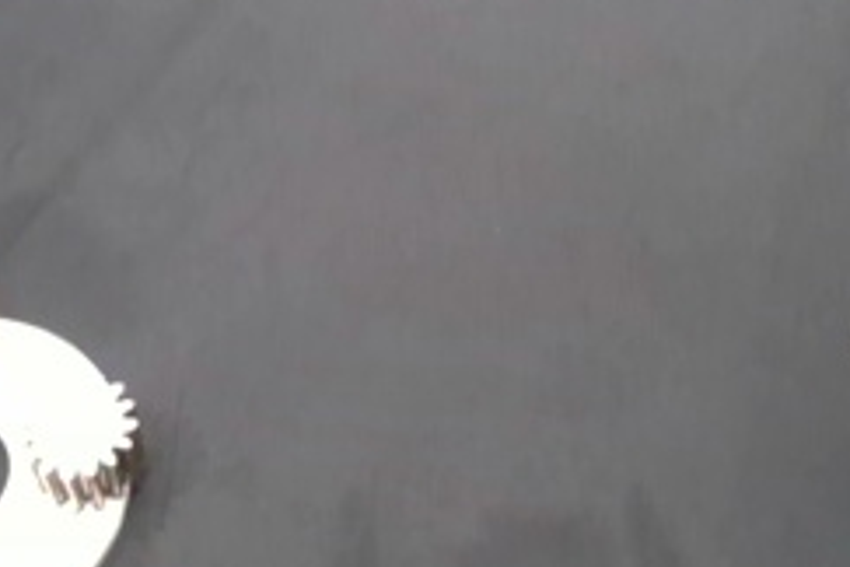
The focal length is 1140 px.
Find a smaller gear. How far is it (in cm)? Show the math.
Pixel: (82, 446)
Edge pixels: (35, 478), (138, 426)
Size in pixels = sqrt((138 - 35)**2 + (478 - 426)**2) = 115 px
Real size ~ 4.2 cm
Distance from the camera = focal length * real size / size in pixels = 1140 * 4.2 / 115 = 41.6 cm
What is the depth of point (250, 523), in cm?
42.5
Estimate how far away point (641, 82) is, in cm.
56.0
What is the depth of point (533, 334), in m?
0.476
